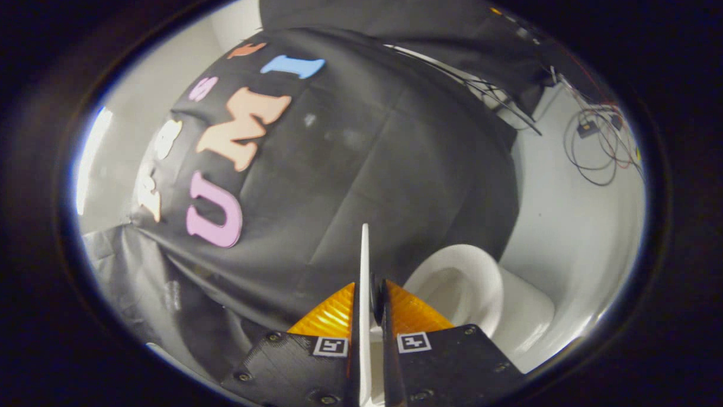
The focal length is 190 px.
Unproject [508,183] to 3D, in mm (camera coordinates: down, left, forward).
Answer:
(-103, -624, 653)

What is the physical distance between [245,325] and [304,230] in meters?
0.529

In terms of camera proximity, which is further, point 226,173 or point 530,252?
point 226,173

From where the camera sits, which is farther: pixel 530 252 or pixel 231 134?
pixel 231 134

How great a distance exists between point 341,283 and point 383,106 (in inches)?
30.45

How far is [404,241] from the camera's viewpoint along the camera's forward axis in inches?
26.13

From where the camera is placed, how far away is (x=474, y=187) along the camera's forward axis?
648mm

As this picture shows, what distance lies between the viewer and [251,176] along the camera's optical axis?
0.641 meters

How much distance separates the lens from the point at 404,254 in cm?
66.6

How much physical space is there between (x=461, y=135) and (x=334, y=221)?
2.027 feet

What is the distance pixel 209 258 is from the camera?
2.155 ft

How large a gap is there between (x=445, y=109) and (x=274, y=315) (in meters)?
1.196

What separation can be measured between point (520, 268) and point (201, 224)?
1330 mm

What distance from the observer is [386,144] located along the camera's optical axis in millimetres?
650

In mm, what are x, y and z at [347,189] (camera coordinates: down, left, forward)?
(-56, 48, 658)

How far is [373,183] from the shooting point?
2.154 ft

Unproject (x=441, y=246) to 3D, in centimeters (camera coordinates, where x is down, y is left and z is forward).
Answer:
(18.3, -29.6, 66.2)

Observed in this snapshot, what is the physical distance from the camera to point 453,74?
2.264 feet

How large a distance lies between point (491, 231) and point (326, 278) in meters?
0.685

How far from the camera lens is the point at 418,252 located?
26.16 inches
